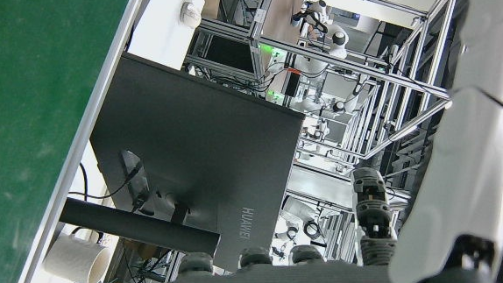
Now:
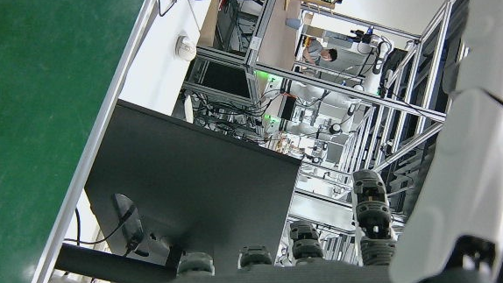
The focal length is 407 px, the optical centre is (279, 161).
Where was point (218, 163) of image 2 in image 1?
[224, 117]
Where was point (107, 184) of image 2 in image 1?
[113, 141]
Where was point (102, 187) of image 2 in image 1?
[109, 144]
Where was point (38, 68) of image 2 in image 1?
out of view
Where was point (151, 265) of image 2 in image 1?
[157, 221]
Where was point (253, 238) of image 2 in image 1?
[257, 195]
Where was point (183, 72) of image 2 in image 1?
[187, 40]
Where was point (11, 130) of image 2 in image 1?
[32, 46]
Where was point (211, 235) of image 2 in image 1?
[215, 192]
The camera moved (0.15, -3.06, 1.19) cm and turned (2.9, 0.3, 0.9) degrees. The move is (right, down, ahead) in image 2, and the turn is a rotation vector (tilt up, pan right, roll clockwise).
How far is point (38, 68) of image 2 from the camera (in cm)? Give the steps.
Match in image 1: out of view, so can't triangulate
Estimated depth ≈ 19.8 cm
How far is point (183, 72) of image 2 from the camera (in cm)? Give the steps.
Match in image 1: (187, 40)
Lens distortion: small
Corrected for the turn = (187, 40) rotated by (-2.9, -0.3, -0.9) degrees = (184, 63)
Disparity in y = 63 - 72 = -9 px, too small to triangulate
Estimated depth ≈ 120.9 cm
